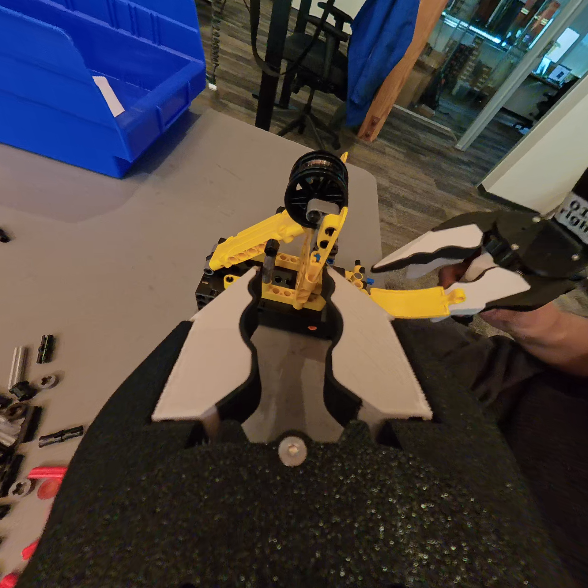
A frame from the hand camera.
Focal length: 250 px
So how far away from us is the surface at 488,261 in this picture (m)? Maybe 0.222 meters.
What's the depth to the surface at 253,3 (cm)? 97.8 centimeters.
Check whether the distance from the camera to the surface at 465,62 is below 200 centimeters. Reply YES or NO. NO
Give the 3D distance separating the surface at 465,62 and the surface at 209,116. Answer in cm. Looks like 564.4 centimeters.
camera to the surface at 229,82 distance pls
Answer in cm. Approximately 219.0 centimeters.
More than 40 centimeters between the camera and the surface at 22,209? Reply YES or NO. NO
